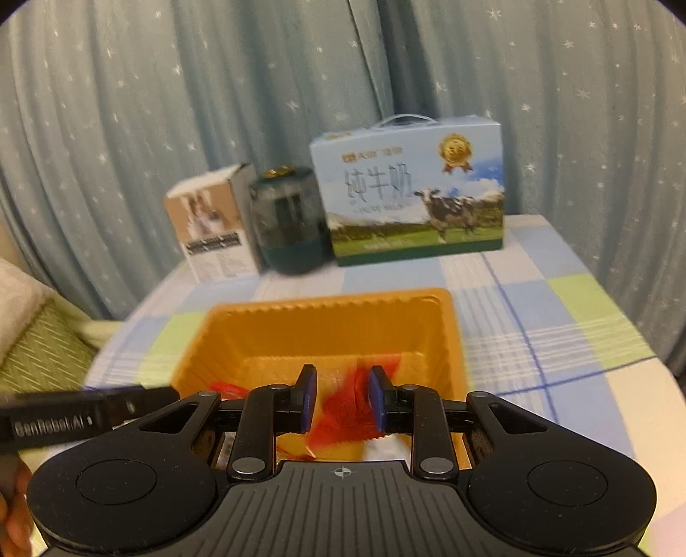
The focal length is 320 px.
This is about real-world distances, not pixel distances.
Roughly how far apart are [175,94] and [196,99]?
57mm

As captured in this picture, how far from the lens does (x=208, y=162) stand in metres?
0.648

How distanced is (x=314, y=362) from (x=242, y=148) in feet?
1.707

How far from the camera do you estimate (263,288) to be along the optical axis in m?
0.514

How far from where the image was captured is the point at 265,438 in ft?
0.219

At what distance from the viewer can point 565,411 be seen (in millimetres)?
232

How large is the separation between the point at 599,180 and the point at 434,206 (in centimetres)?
47.1

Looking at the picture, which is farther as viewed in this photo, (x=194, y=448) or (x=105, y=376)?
(x=105, y=376)

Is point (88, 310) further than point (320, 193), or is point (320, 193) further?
point (88, 310)

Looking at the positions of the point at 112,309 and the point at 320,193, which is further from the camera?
the point at 112,309

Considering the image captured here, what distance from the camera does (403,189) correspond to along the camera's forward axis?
17.13 inches

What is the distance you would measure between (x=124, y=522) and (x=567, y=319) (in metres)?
0.418

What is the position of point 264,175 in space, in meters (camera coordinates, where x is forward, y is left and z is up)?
(0.469, 0.124, 0.189)

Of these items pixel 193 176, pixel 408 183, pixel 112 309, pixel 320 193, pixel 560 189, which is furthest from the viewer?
pixel 112 309

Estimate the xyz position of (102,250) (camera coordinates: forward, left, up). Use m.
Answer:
(0.865, 0.824, 0.155)

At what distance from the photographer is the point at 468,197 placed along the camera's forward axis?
0.428m

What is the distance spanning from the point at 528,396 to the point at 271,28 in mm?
786

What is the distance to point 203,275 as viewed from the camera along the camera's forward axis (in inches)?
21.82

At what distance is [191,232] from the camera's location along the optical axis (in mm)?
506

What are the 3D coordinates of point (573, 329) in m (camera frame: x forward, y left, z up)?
(0.303, -0.269, -0.039)

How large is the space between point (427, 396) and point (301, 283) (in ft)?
1.408

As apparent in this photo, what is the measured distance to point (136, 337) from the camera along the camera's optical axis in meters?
0.467

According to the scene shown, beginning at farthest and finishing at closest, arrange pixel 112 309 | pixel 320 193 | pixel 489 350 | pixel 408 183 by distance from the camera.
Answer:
pixel 112 309 → pixel 320 193 → pixel 408 183 → pixel 489 350
